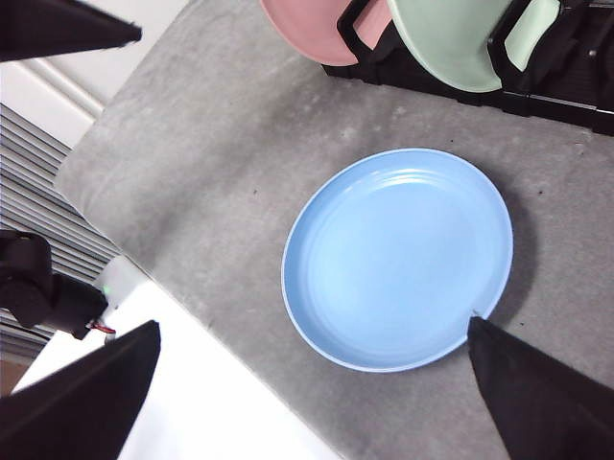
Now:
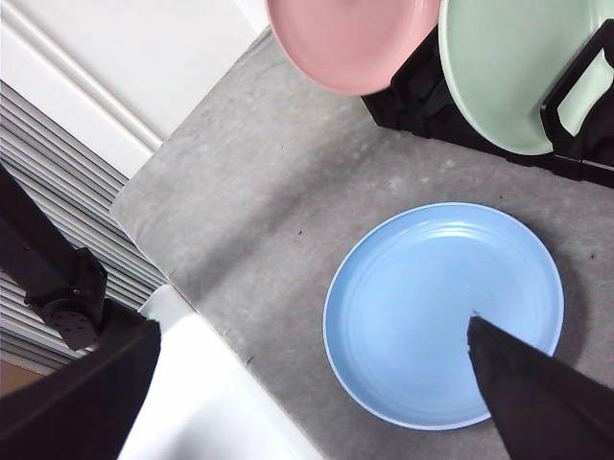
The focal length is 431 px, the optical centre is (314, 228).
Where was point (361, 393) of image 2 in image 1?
[322, 344]
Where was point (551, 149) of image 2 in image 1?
[499, 86]
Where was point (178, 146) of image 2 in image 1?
[121, 110]
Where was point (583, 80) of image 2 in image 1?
[529, 14]
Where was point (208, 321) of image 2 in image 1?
[165, 288]
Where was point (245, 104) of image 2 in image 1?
[188, 61]
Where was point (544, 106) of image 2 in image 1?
[491, 40]
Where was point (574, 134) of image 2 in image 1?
[522, 69]
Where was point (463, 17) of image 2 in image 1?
out of view
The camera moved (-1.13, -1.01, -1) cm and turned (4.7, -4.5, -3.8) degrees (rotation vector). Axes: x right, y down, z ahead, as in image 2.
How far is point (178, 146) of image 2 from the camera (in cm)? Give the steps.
Match in image 1: (121, 110)
Lens distortion: small
With the camera's turn undone = (121, 110) rotated by (-4.7, 4.5, 3.8) degrees = (170, 139)
Shift in x = 170 - 178 = -8 px, too small to triangulate
Depth by eye ~ 84.0 cm
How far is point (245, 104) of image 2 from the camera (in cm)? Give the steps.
Match in image 1: (188, 61)
Lens distortion: small
With the camera's turn undone = (188, 61) rotated by (-4.7, 4.5, 3.8) degrees = (237, 97)
Shift in x = 237 - 245 = -8 px, too small to triangulate
Depth by eye ~ 79.1 cm
